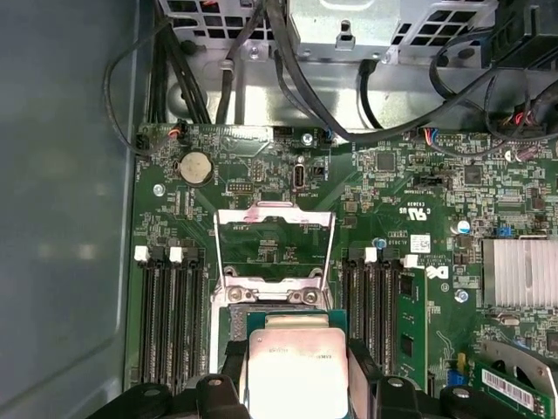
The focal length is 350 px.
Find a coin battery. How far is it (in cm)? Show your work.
Pixel: (195, 167)
Edges: (186, 154), (206, 183)
Span in the image = sqrt((206 - 186)**2 + (183 - 154)**2) = 35 px
Actual span ~ 2.3 cm
Depth = focal length * actual span / span in the image = 350 * 2.3 / 35 = 23.0 cm
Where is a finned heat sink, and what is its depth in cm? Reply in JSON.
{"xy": [524, 271], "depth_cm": 21.1}
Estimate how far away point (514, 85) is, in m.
0.24
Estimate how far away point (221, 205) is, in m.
0.22
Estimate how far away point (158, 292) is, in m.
0.21
